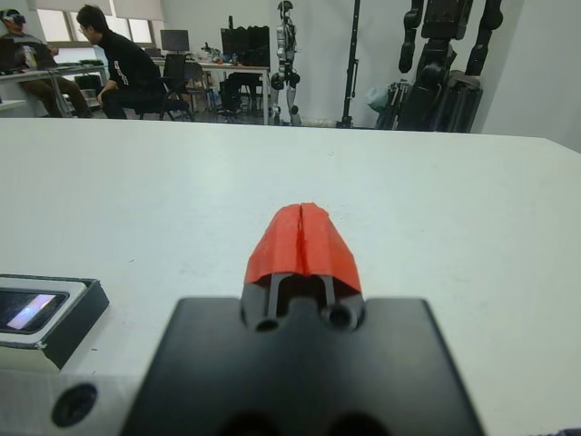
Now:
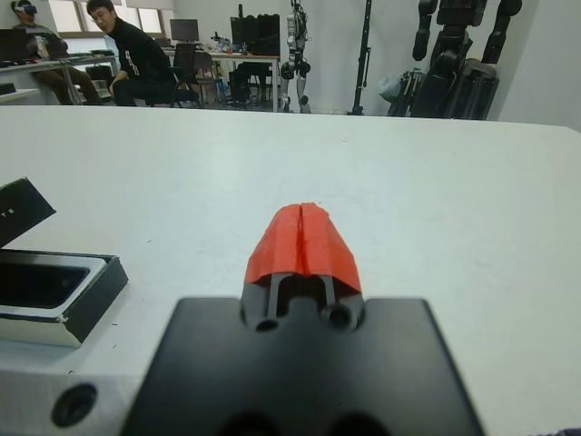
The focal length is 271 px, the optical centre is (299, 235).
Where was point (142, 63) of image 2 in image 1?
[131, 73]
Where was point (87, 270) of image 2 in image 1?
[66, 294]
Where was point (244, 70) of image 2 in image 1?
[235, 80]
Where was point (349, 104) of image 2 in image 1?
[338, 113]
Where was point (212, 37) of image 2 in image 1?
[203, 48]
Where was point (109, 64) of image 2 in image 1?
[98, 74]
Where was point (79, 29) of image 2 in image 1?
[68, 39]
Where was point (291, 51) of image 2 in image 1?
[281, 62]
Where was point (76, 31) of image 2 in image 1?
[65, 40]
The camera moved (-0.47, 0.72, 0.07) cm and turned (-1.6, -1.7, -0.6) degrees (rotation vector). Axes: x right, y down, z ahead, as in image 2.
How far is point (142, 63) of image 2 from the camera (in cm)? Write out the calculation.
Same point in image 1: (131, 73)
Lens distortion: small
Without the rotation = (131, 73) rotated by (1.6, 1.7, 0.6) degrees = (141, 64)
Parallax in x = 141 - 142 = -1 px, too small to triangulate
Depth by eye: about 180.9 cm
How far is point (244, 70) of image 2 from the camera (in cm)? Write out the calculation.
Same point in image 1: (235, 80)
Lens distortion: small
Without the rotation = (235, 80) rotated by (1.6, 1.7, 0.6) degrees = (244, 70)
Parallax in x = 244 - 244 = 0 px, too small to triangulate
Depth by eye: about 263.4 cm
